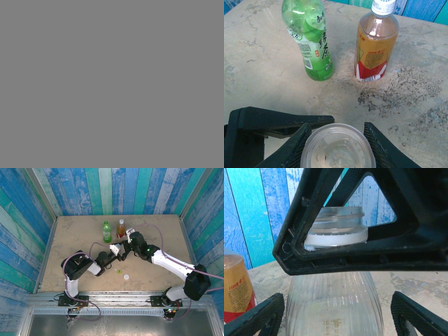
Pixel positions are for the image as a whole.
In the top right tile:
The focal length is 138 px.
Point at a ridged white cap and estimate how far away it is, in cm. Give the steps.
Position in the image: (383, 5)
Edges: (371, 7), (394, 7)
Span in pixels = 394 - 371 = 23 px
True span ≈ 3.0 cm
Depth = focal length × true span / span in pixels = 138 × 3.0 / 23 = 18.0 cm
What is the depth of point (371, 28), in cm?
20.7
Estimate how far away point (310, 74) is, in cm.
31.7
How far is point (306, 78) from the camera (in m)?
0.347
